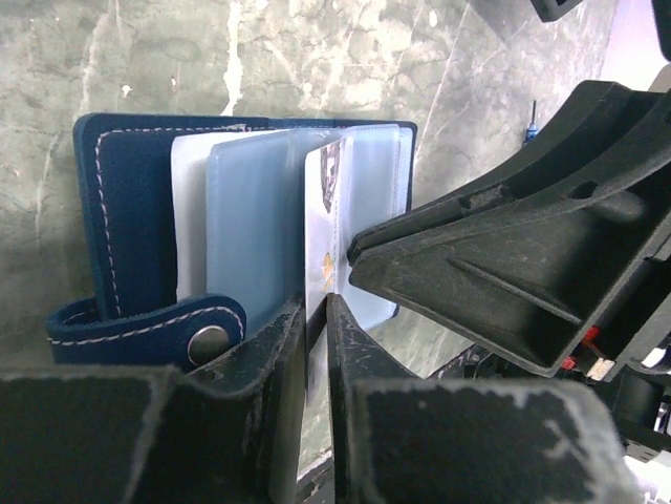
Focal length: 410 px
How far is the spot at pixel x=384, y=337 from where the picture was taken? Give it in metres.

0.238

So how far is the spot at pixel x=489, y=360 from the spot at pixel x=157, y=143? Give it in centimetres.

38.0

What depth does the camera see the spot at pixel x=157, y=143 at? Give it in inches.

3.7

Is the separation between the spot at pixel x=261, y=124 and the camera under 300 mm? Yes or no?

Yes.

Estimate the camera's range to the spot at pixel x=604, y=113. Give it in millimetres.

153

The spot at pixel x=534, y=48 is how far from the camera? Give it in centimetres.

32.5

